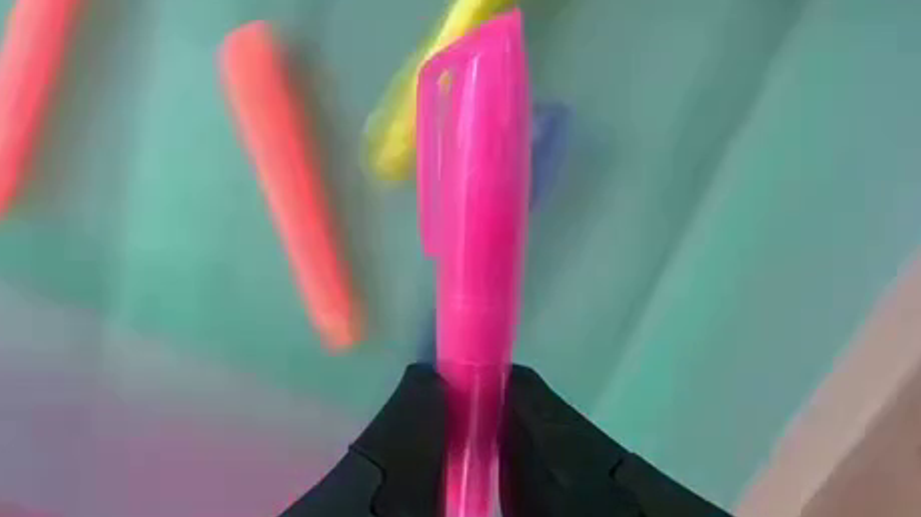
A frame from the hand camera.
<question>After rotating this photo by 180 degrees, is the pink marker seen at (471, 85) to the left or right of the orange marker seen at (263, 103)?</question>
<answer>left</answer>
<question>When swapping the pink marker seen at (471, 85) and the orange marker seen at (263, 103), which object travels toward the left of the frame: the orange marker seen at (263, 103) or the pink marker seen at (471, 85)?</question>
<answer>the pink marker</answer>
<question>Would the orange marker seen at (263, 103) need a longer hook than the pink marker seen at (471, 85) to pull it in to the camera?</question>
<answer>yes</answer>
